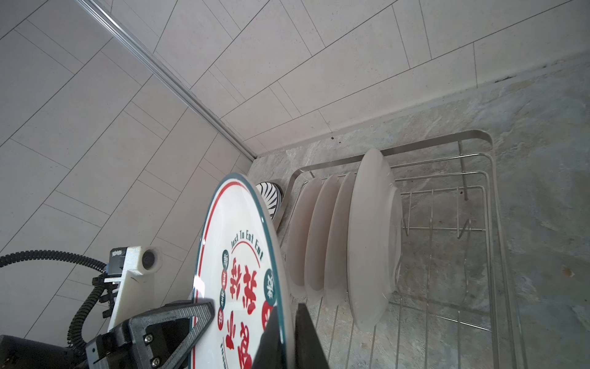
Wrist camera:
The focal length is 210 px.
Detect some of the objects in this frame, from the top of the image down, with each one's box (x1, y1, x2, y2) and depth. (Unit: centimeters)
metal wire dish rack: [275, 130, 527, 369]; 26.5 cm
white plate: [347, 149, 399, 331]; 18.8 cm
white plate: [324, 172, 356, 308]; 19.9 cm
white plate: [304, 175, 340, 305]; 24.9 cm
white plate: [286, 178, 323, 298]; 26.5 cm

